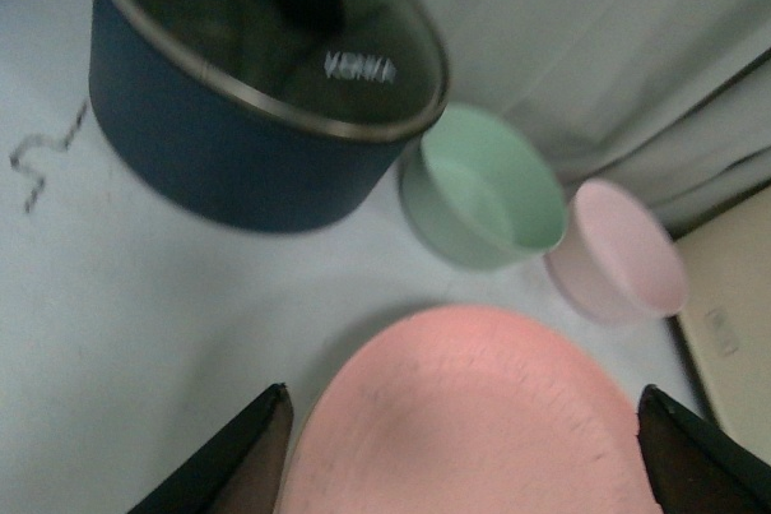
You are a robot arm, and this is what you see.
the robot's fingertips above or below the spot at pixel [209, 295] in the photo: below
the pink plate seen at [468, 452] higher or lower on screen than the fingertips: lower
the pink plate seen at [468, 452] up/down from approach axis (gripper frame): down: 13.1 cm
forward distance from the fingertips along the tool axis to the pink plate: 10.0 cm
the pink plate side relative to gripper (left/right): right
